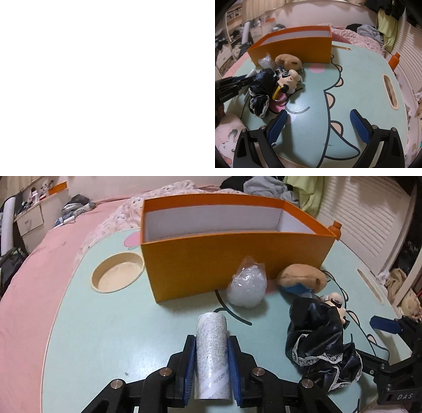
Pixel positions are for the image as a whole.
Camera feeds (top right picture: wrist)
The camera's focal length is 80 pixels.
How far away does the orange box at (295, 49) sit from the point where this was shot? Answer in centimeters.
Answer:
15.6 cm
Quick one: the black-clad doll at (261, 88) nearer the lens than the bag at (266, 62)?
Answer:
Yes
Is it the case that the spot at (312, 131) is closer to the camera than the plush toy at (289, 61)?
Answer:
Yes
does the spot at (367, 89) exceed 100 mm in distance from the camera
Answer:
Yes
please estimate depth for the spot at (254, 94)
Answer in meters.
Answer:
0.105 m
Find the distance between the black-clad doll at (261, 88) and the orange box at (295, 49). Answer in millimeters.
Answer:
108 mm
